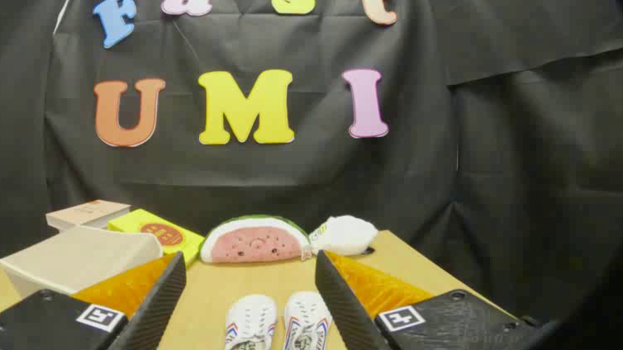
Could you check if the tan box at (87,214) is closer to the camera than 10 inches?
no

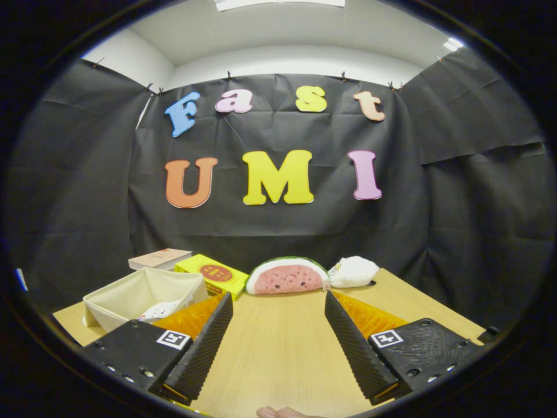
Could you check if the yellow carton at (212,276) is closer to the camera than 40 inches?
yes

